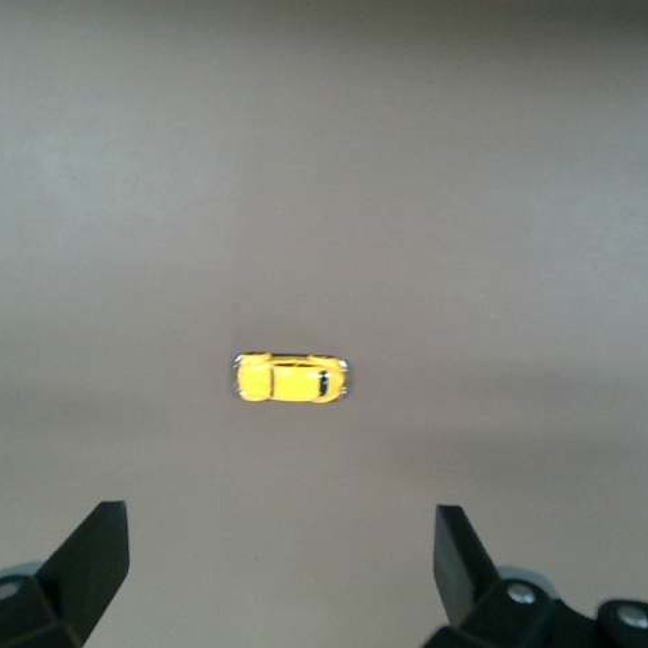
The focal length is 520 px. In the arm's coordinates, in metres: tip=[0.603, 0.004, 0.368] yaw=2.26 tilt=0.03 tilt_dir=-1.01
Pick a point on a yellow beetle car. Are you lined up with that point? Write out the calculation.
Yellow beetle car: at (265, 377)
Going straight down, the gripper lands at: (318, 344)
Error right in the image: about -0.049 m
Error up in the image: about -0.027 m
Image right, in the arm's axes = (cos(yaw), sin(yaw)) = (cos(2.26), sin(2.26)) = (-0.636, 0.772)
Image up, in the arm's axes = (-sin(yaw), cos(yaw)) = (-0.772, -0.636)
Move = error right * image right + error up * image up = -0.049 * (-0.636, 0.772) + (-0.027) * (-0.772, -0.636) = (0.052, -0.021) m
Target = tip + move = (0.603, 0.004) + (0.052, -0.021) = (0.655, -0.017) m
Length of the move = sqrt(0.052^2 + (-0.021)^2) = 0.056 m
Lined up (within 0.02 m)? 0.056 >= 0.02, so no
